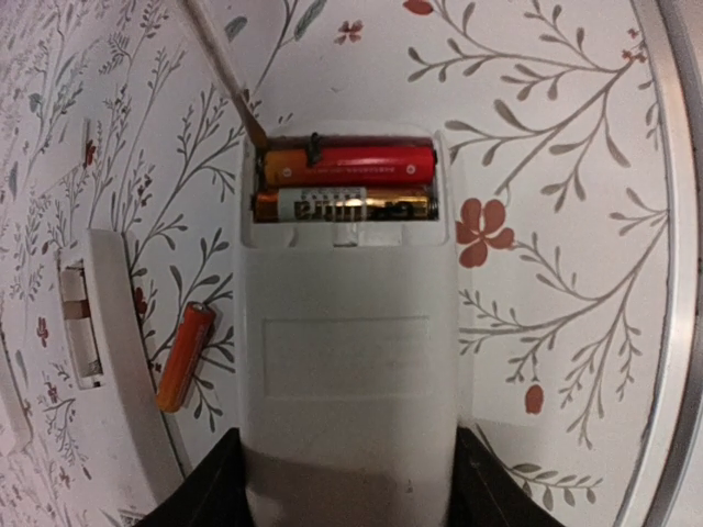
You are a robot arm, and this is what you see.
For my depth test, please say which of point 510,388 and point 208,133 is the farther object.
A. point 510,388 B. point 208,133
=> B.
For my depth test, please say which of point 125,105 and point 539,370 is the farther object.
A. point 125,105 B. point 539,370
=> A.
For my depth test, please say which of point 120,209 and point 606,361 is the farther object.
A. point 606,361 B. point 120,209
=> B.
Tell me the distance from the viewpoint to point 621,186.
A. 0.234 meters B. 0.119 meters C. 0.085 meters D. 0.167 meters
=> C.
